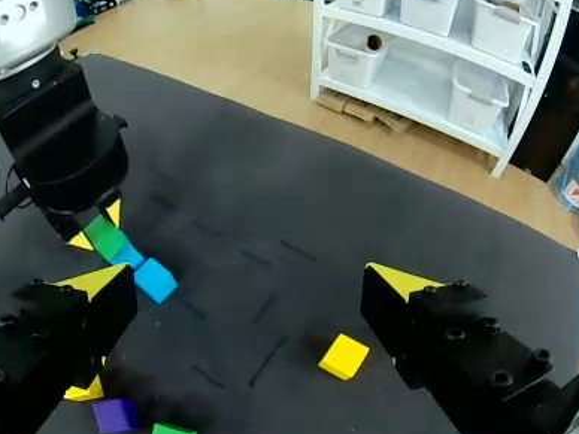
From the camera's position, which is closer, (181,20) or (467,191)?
(467,191)

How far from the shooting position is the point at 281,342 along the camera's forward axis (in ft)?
0.928

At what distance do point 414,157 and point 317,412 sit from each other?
1.316m

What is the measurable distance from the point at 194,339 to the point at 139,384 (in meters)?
0.074

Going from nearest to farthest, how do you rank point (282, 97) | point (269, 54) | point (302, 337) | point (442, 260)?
point (302, 337), point (442, 260), point (282, 97), point (269, 54)

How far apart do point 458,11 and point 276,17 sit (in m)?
1.689

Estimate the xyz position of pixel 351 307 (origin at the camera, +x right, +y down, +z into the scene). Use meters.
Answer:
(0.062, 0.092, 0.303)

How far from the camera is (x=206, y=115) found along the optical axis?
1.548ft

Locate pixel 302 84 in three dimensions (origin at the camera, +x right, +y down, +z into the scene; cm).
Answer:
(8.1, -75.2, 168.9)

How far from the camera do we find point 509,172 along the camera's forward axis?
4.242 feet

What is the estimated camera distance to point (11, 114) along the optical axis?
0.120 m

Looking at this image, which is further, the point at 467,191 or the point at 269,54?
the point at 269,54

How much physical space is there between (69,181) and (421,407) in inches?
13.03

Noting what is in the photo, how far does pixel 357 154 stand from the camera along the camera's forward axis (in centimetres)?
42.3

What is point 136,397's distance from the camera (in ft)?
0.784

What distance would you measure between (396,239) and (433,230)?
2.01 inches

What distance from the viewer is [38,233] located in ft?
1.091

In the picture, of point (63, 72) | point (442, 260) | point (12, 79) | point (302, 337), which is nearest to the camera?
point (12, 79)

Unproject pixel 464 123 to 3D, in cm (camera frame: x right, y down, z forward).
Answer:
(81.3, -38.9, 124.1)

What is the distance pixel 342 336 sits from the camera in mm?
257

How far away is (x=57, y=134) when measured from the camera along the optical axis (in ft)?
0.484

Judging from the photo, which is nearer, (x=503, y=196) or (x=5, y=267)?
(x=5, y=267)

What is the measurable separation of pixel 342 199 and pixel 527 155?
1.433m
